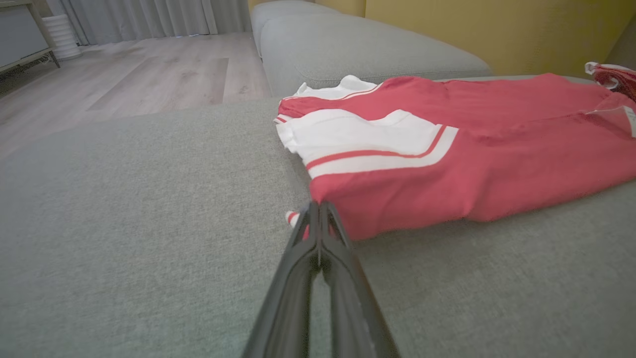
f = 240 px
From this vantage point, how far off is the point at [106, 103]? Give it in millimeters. 1306mm.
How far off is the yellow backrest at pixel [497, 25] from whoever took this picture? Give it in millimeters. 644mm.
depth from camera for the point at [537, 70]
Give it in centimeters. 59.9cm.
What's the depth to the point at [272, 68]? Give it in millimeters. 884mm.
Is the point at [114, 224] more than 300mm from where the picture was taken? No.
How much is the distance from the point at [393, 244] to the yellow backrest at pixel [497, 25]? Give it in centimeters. 83.0cm.
